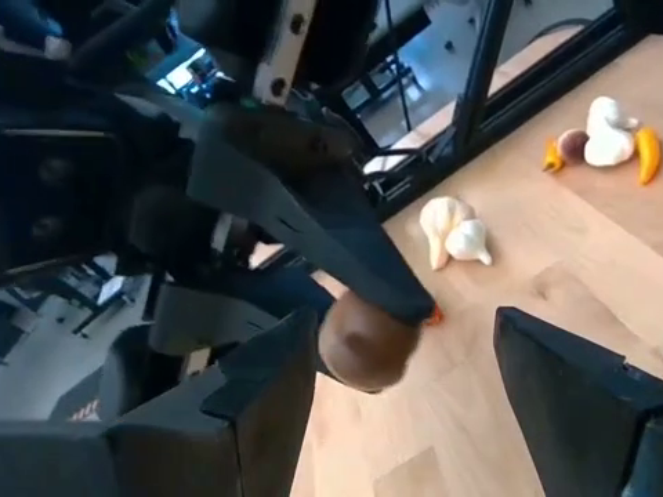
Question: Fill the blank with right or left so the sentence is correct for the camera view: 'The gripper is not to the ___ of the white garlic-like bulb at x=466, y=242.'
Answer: Right.

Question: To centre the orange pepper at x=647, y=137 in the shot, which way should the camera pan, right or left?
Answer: Right.

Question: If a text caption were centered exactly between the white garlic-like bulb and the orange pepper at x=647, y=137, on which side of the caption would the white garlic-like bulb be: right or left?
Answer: Left.

